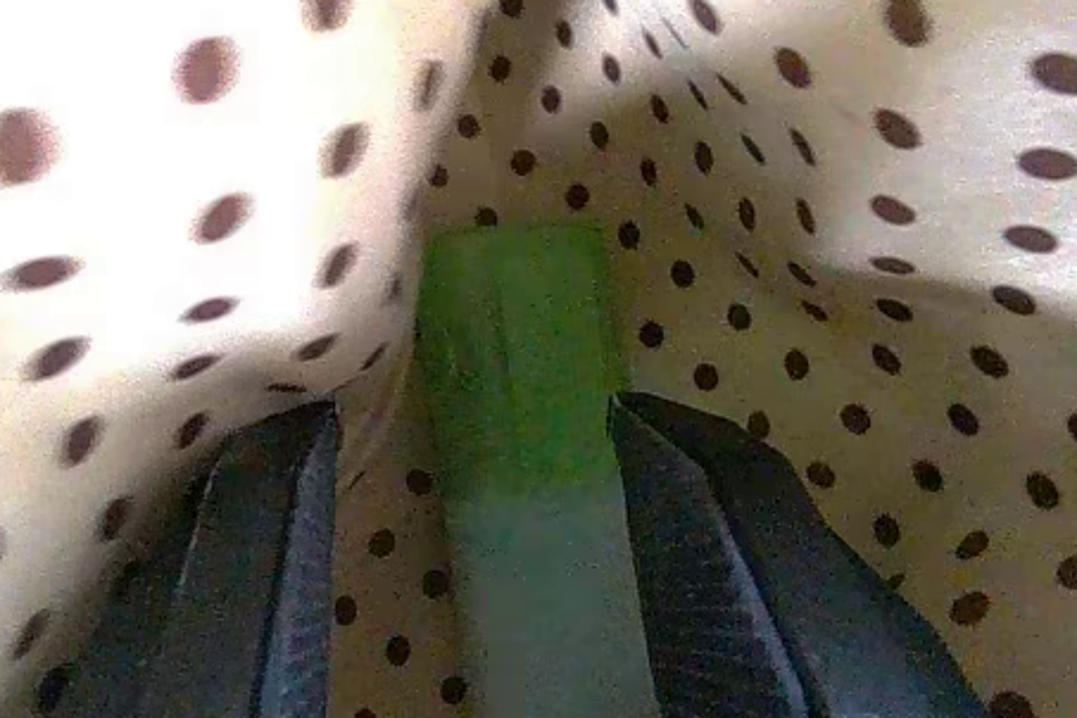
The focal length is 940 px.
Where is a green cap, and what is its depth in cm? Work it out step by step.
Pixel: (514, 326)
Opposite edges: (424, 373), (614, 345)
Size in pixels = sqrt((614 - 424)**2 + (373 - 345)**2) = 192 px
Actual size ~ 2.4 cm
Depth = focal length * actual size / size in pixels = 940 * 2.4 / 192 = 11.8 cm
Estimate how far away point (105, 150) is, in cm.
6.1
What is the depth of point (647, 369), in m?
0.126
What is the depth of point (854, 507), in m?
0.112
